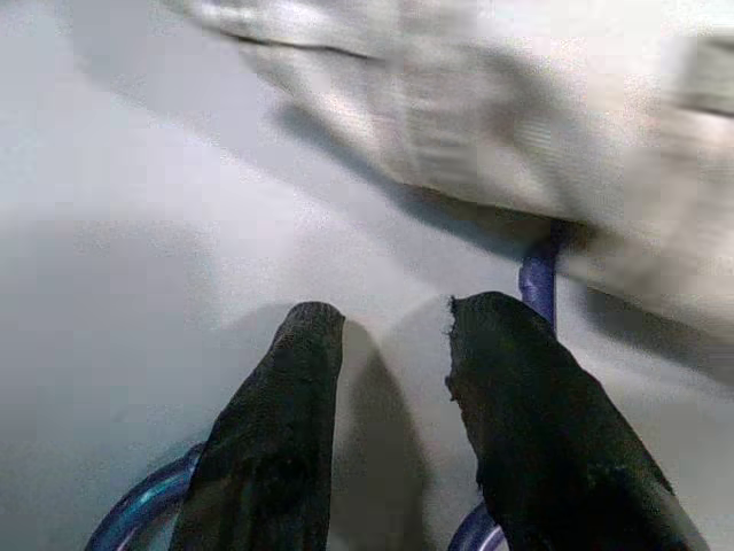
In this picture, how far from the camera is the point at (x=414, y=246)? Tell me briefly.
The depth is 111 mm.
In this picture, how far from the camera is the point at (x=133, y=481)? Tell me briefly.
The depth is 99 mm.
In this picture, how far from the camera is the point at (x=156, y=303)? Tell me briefly.
The depth is 112 mm.
In this picture, how far from the camera is the point at (x=723, y=417)? Tell me briefly.
The depth is 97 mm.
In this picture, how far from the camera is the point at (x=584, y=325)? Tell me briefly.
The depth is 102 mm.
